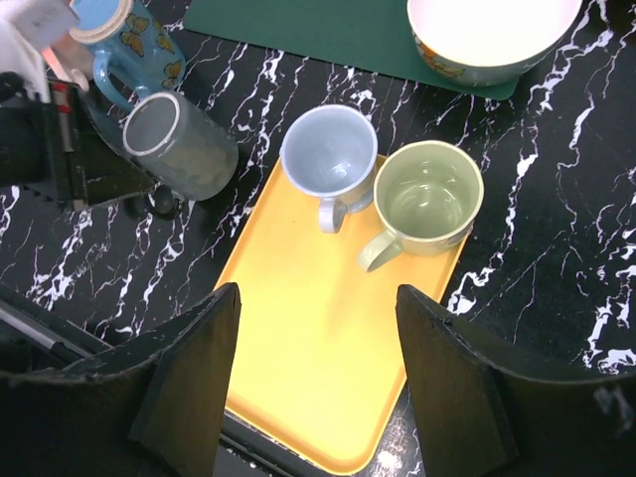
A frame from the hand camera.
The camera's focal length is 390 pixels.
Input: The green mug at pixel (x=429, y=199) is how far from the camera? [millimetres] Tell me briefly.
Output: About 397 millimeters from the camera.
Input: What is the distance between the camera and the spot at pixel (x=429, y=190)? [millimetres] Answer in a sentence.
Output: The depth is 397 millimeters.
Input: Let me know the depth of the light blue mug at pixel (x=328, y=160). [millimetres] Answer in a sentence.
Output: That's 387 millimeters.
